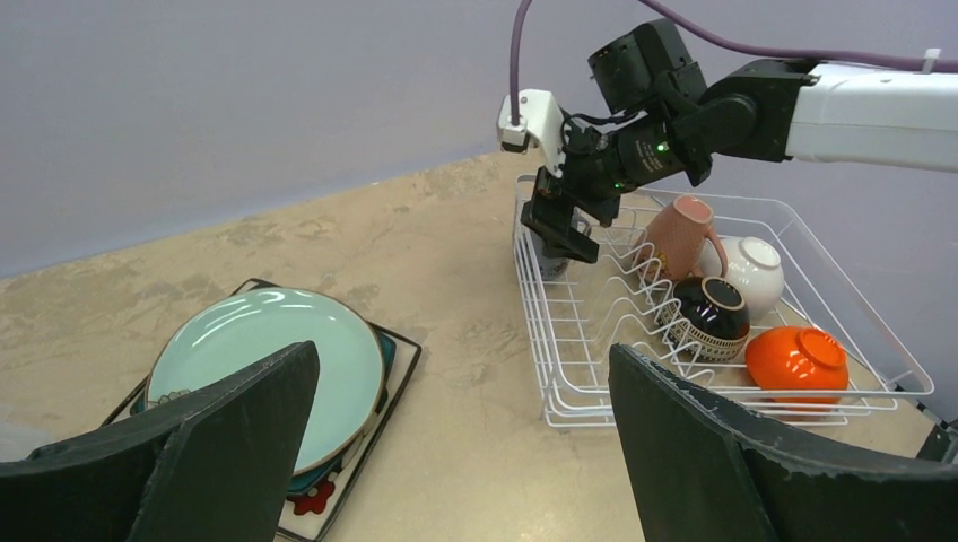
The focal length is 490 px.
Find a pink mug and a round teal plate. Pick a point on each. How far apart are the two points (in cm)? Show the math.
Pink mug: at (680, 228), depth ≈ 59.2 cm
Round teal plate: at (268, 318), depth ≈ 48.2 cm
Difference across the image ≈ 46.4 cm
Depth difference = 59.2 - 48.2 = 11.0 cm
Total distance = √(difference across the image² + depth difference²) = √(46.4² + 11.0²) = 47.7 cm
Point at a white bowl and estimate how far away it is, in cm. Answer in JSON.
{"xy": [756, 276], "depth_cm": 61.1}
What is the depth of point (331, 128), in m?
0.633
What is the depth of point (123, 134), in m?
0.494
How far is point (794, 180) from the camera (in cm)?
70.7
